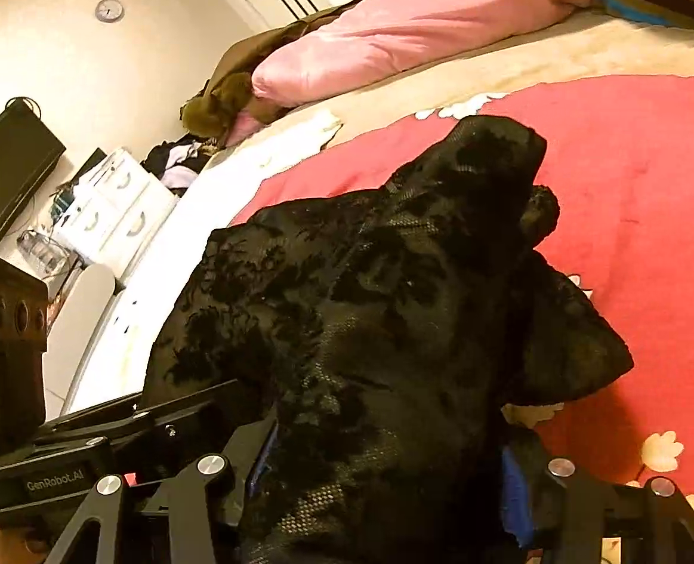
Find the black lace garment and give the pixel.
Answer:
(389, 339)

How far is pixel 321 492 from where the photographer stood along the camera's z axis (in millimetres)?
66

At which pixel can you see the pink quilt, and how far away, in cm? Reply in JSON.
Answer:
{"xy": [419, 30], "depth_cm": 53.9}

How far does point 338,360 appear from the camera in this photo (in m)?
0.09

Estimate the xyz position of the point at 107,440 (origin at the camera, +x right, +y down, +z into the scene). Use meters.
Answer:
(-0.084, 0.052, 0.097)

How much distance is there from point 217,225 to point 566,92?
598 mm

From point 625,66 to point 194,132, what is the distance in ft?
3.61

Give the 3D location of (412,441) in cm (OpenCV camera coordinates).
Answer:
(1.4, 3.6, 7.5)

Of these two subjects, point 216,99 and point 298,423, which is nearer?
point 298,423

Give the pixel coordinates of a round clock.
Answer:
[110, 9]

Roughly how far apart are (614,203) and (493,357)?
0.19m

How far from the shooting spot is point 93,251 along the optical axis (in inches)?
52.19

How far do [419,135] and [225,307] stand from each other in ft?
1.04

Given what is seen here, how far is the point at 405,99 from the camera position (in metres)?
0.54

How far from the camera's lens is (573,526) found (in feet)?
0.16

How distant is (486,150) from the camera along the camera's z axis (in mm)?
103

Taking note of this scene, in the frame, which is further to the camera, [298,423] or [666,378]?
[666,378]

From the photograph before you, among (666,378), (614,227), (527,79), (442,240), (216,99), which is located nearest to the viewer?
(442,240)

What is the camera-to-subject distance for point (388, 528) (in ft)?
0.21

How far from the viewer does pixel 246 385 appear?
0.14 metres
